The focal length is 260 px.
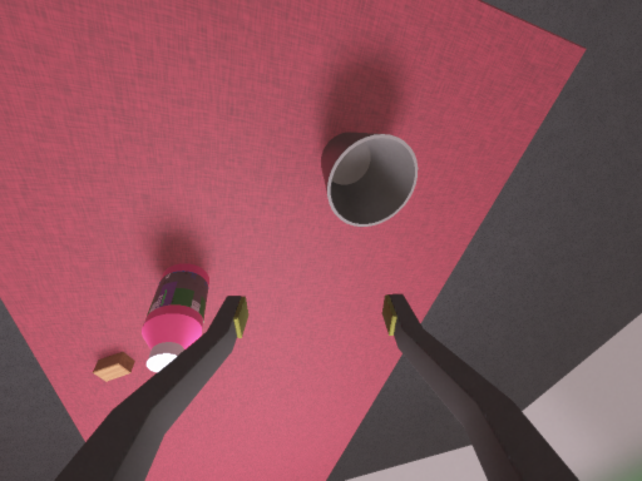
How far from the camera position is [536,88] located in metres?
0.317

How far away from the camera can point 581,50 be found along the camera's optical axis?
30.5 centimetres

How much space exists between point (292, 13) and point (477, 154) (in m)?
0.280

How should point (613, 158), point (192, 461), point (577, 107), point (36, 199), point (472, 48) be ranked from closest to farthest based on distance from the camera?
point (36, 199) → point (472, 48) → point (192, 461) → point (577, 107) → point (613, 158)

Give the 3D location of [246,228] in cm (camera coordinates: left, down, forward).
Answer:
(9.4, -1.5, 32.5)

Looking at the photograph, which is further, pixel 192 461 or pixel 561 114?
pixel 561 114

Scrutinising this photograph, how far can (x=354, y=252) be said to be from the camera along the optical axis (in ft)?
1.285

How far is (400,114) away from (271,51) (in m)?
0.151

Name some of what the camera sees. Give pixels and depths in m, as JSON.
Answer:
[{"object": "block", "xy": [114, 366], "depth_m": 0.369}, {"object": "cup", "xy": [368, 177], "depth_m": 0.313}, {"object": "bottle", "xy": [176, 313], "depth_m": 0.265}]

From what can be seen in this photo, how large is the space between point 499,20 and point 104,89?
1.261ft

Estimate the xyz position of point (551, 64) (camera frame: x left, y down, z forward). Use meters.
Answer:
(-0.273, -0.209, 0.305)

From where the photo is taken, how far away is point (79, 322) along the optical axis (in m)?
0.340

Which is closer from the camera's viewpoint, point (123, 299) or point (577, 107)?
point (123, 299)

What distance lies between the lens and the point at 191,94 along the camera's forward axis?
0.236 meters

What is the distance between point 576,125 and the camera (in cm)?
124.0

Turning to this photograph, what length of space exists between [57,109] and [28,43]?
4.5 centimetres

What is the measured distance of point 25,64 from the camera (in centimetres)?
20.0

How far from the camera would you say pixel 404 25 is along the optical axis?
9.72 inches
